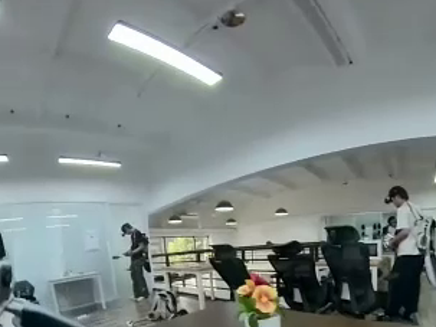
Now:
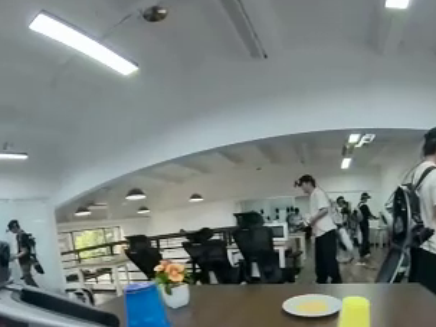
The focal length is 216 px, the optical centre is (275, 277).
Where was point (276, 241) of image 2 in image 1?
[371, 260]
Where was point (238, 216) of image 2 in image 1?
[330, 230]
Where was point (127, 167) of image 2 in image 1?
[215, 179]
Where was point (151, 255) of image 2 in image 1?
[236, 266]
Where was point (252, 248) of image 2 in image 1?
[342, 266]
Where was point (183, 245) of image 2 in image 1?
[269, 258]
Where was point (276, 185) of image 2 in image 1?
[365, 200]
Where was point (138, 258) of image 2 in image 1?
[222, 267]
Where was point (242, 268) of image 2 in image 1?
[329, 288]
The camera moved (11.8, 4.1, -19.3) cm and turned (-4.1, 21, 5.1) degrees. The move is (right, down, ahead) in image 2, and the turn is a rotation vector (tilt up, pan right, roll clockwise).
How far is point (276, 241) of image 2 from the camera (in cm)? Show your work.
In image 1: (371, 260)
Lens distortion: too large to triangulate
Depth by eye ~ 271.7 cm
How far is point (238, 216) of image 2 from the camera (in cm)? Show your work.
In image 1: (330, 230)
Lens distortion: small
Without the rotation = (330, 230) rotated by (4.1, -21, -5.1) degrees = (245, 213)
Shift in x = 245 - 238 = 7 px, too small to triangulate
Depth by eye ~ 199.1 cm
